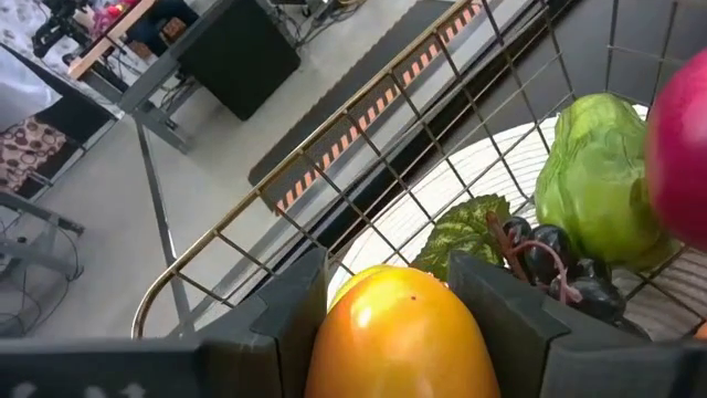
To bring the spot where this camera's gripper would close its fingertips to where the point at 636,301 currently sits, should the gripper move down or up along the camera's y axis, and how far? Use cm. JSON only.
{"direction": "down", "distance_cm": 2.9}

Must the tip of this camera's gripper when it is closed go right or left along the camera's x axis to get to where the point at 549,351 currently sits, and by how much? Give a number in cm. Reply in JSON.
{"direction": "right", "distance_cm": 2.2}

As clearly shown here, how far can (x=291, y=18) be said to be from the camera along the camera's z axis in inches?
102.07

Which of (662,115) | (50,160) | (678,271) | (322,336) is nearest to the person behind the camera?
(322,336)

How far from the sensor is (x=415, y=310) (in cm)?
7.4

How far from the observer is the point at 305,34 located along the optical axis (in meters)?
2.531

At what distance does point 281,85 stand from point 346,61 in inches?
19.89

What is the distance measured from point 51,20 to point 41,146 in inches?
79.77

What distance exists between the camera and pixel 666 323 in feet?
0.533

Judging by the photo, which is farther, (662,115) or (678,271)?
(678,271)

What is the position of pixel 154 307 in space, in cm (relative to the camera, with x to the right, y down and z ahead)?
(-102.2, 53.3, 179.3)

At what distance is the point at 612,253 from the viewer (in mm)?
146

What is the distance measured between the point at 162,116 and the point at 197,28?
83.7 cm

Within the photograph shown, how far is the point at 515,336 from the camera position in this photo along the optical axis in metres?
0.070

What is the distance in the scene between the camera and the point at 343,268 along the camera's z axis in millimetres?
276

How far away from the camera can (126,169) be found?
297.8 centimetres

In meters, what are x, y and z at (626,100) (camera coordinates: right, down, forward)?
(0.176, -0.067, 0.231)

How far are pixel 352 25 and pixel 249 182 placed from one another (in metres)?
1.209

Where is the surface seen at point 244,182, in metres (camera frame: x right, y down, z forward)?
(-0.615, -0.106, 1.965)

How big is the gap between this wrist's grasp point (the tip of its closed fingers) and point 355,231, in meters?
0.181

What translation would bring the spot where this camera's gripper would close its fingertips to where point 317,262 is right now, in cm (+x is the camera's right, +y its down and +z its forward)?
(-2.0, -0.3, -1.5)

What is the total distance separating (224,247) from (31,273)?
1.755 m

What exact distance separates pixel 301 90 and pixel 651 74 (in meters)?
2.116

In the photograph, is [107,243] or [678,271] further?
[107,243]

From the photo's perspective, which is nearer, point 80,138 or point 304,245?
point 304,245

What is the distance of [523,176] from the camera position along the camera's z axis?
24.0 cm

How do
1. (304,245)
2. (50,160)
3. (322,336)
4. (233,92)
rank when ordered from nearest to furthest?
(322,336) → (304,245) → (233,92) → (50,160)
